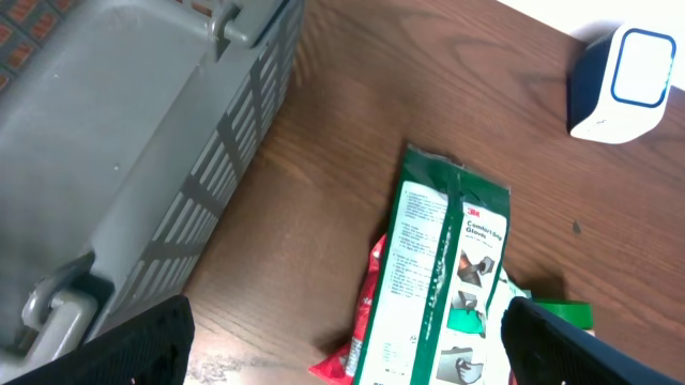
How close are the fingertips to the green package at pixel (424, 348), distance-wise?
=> approximately 10.7 in
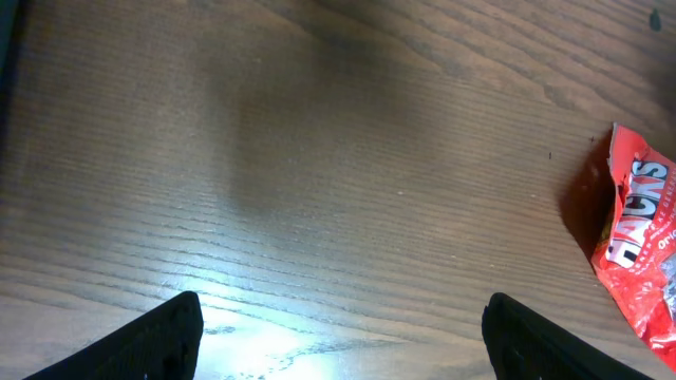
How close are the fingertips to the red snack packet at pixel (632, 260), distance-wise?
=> approximately 9.6 in
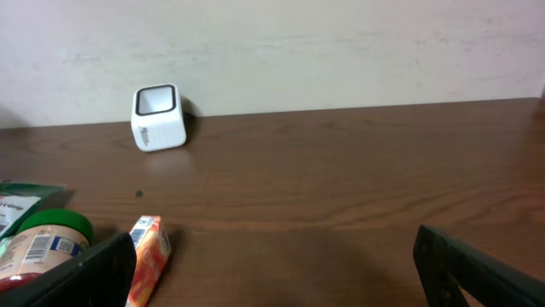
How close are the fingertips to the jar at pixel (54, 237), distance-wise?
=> approximately 10.0 in
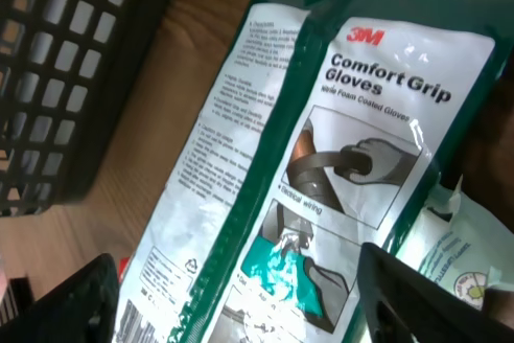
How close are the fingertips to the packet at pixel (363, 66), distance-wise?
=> approximately 4.1 in
